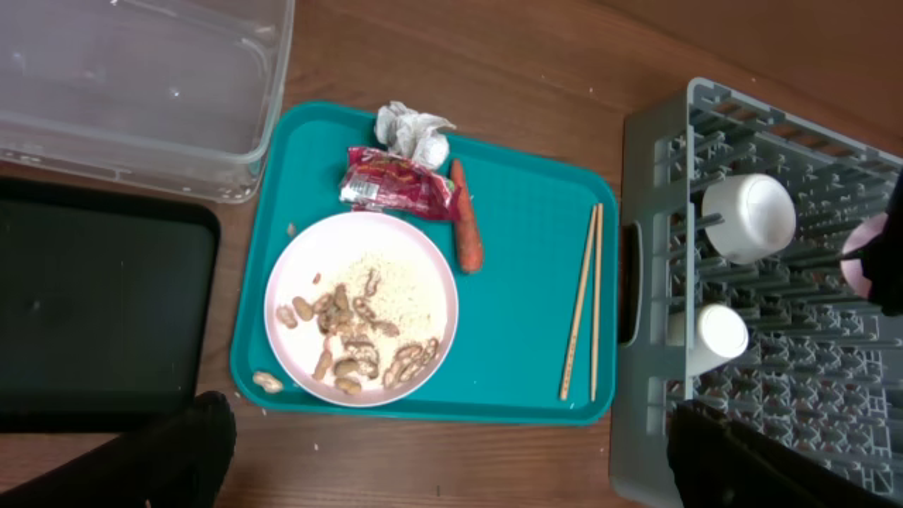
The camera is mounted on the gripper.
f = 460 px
Taken left-right from the claw, the paper ball is located 42 millimetres to the left.
The forward offset of the black tray seen at <98, 311> from the gripper's fingertips along the tool axis is 251 millimetres.
Compared with the fingertips, the white plate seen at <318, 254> sits off to the side by 132 millimetres to the left.
Measured from the fingertips, the teal tray seen at <522, 369> is 433 millimetres away.
The left-right offset of the black tray seen at <98, 311> with respect to the end effector is 301 millimetres to the left.
